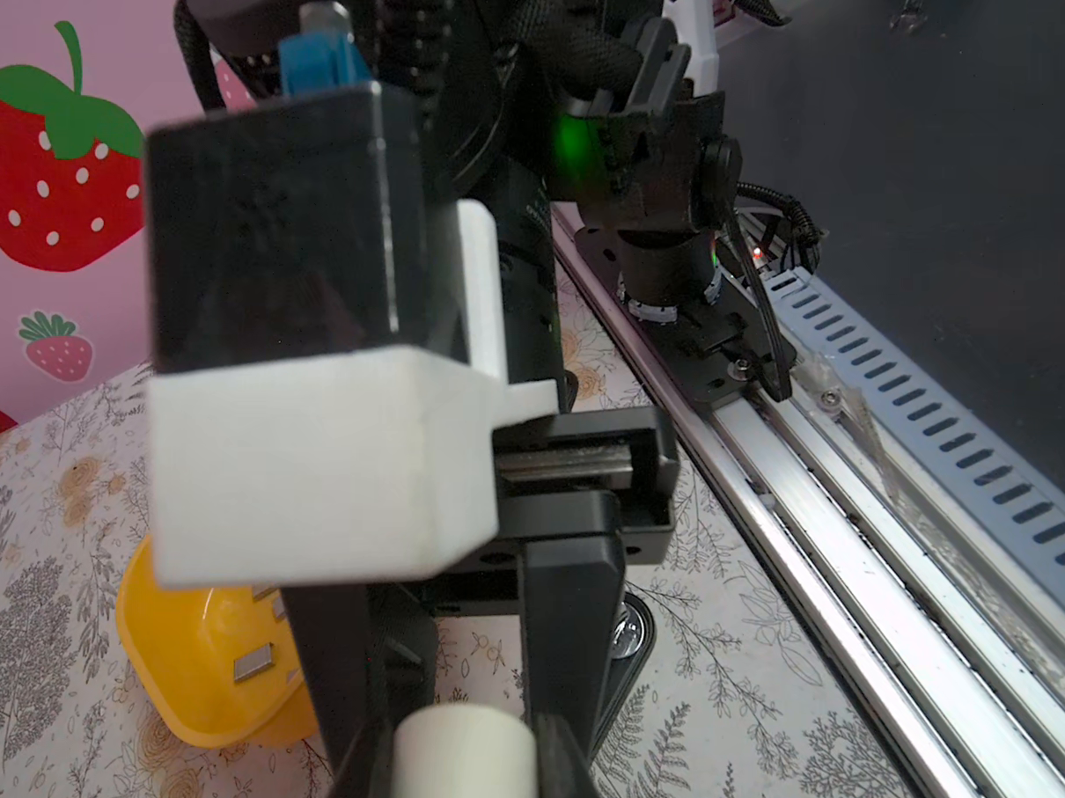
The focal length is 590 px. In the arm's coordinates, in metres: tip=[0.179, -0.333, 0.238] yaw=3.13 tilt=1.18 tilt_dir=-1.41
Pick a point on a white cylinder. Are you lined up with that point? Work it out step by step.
White cylinder: at (461, 788)
Where the gripper would land if it went straight down: (462, 750)
Offset right in the picture: about 0.007 m
Offset up in the picture: about -0.007 m
Picture right, in the arm's axes = (cos(yaw), sin(yaw)) = (cos(3.13), sin(3.13)) = (-1.000, 0.012)
Picture up, in the arm's axes = (-sin(yaw), cos(yaw)) = (-0.012, -1.000)
Move = offset right * picture right + offset up * picture up = 0.007 * (-1.000, 0.012) + (-0.007) * (-0.012, -1.000) = (-0.007, 0.007) m
New position = tip + move = (0.179, -0.333) + (-0.007, 0.007) = (0.172, -0.326) m
Distance to move = sqrt((-0.007)^2 + 0.007^2) = 0.010 m
Lined up (within 0.02 m)? 0.010 < 0.02, so yes
